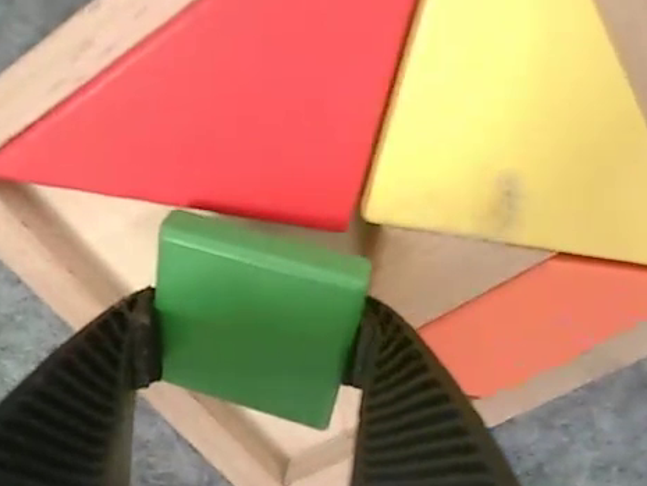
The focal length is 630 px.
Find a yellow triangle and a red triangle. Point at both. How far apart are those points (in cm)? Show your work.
Yellow triangle: pixel (516, 100), depth ≈ 11.0 cm
Red triangle: pixel (252, 85), depth ≈ 11.0 cm
Difference in the image plane ≈ 4.6 cm
Depth difference = 11.0 - 11.0 = 0.0 cm
Total distance = √(difference in the image plane² + depth difference²) = √(4.6² + 0.0²) = 4.6 cm
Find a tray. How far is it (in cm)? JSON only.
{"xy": [59, 71], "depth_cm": 11.0}
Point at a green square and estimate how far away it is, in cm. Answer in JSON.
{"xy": [265, 280], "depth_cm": 10.5}
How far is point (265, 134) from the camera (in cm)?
11.4
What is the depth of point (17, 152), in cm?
11.6
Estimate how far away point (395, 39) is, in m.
0.106
